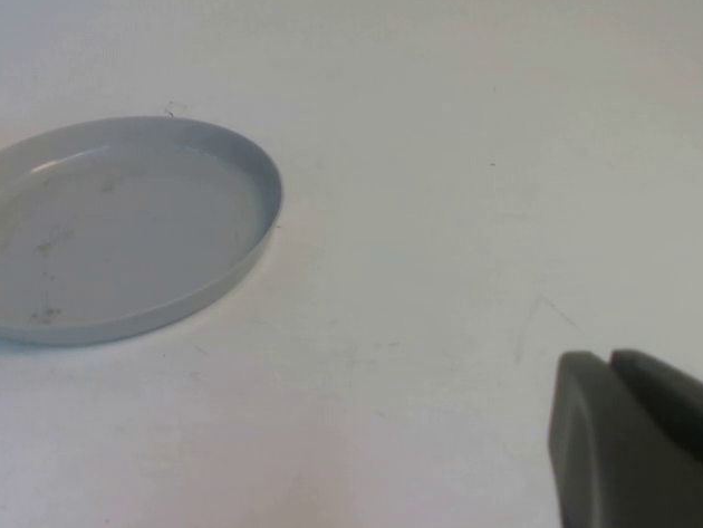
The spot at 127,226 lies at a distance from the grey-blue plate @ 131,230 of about 0.004m.
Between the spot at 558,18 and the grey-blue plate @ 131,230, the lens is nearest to the grey-blue plate @ 131,230.
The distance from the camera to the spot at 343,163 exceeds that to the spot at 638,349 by 0.116m.
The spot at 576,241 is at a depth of 0.369m.
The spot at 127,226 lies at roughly 0.370m from the camera.
